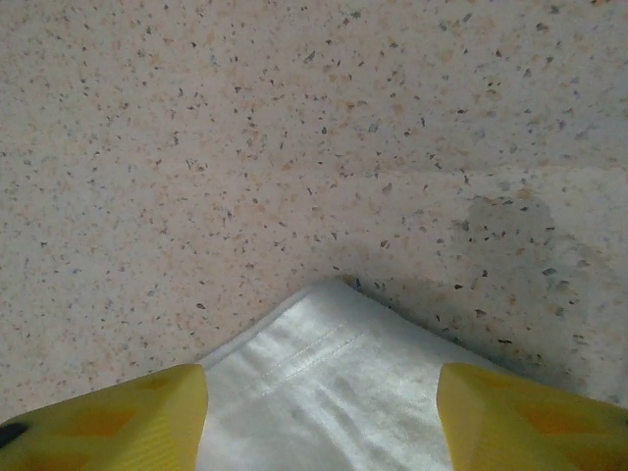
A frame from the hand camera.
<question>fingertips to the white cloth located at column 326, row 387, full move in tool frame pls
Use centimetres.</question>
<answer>Right by 0.2 centimetres / down by 3.6 centimetres / forward by 3.2 centimetres.</answer>
